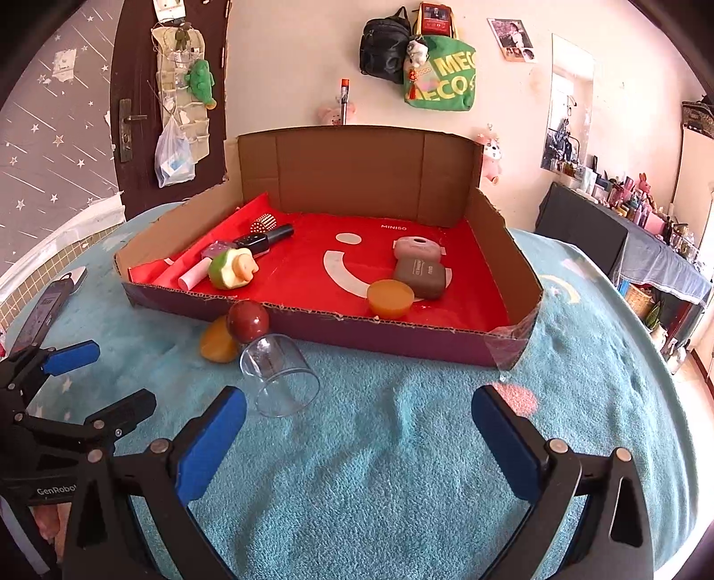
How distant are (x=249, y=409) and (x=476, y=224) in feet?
0.976

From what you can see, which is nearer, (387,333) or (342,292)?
(387,333)

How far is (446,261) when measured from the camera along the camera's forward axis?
29.9cm

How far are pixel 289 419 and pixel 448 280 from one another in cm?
19.9

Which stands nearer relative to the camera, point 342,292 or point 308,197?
point 342,292

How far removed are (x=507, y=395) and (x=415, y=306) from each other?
10.6cm

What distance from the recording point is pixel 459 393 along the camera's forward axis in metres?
0.165

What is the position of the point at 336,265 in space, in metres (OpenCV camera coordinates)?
(-0.022, -0.044, 0.274)

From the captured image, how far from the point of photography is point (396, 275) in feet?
0.784

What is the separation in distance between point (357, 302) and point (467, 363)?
0.338ft

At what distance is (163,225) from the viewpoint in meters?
0.244

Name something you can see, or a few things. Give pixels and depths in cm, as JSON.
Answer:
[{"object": "cardboard tray", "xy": [379, 333], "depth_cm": 16.6}]

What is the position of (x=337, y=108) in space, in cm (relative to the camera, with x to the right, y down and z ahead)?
(-9.9, -95.6, 104.1)

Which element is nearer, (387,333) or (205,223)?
(387,333)

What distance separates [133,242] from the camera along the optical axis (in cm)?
20.4

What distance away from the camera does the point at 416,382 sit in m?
0.171

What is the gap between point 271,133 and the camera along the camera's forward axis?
324 mm

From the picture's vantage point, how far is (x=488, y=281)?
0.756 feet
